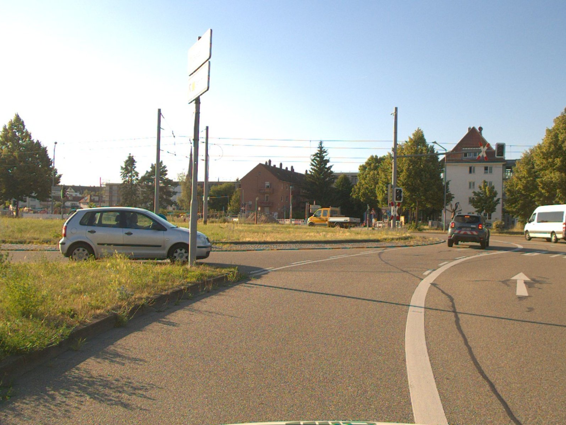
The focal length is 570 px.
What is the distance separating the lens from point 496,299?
10.9 meters

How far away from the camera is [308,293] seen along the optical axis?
10.8m

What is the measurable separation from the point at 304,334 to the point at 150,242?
27.7 ft

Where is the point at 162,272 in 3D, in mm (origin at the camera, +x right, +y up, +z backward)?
(-2267, -1073, -10863)

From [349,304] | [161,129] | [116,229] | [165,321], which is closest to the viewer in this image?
[165,321]

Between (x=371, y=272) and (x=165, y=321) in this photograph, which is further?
(x=371, y=272)

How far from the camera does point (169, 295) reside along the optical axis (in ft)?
29.8

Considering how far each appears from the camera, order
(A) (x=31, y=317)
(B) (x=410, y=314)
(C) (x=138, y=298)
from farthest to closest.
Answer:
(B) (x=410, y=314), (C) (x=138, y=298), (A) (x=31, y=317)

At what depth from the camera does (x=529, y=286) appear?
43.0 feet

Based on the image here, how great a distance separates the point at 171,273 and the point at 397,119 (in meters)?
32.5

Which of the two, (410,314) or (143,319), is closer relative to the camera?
(143,319)

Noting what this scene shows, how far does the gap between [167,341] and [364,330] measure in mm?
2583

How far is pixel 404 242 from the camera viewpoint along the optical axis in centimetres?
2895

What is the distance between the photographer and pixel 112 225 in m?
14.7

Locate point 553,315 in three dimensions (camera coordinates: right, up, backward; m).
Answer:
(4.52, -1.63, -9.42)

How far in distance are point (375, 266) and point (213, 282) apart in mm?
6647

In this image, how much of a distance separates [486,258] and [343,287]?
11.1 metres

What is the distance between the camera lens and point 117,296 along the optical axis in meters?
8.08

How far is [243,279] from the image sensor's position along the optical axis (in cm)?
1230

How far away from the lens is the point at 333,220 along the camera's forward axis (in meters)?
62.4

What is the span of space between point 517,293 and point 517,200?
6252 centimetres

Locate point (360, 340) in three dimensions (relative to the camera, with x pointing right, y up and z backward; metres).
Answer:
(0.94, -1.48, -6.92)

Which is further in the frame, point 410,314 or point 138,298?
point 410,314
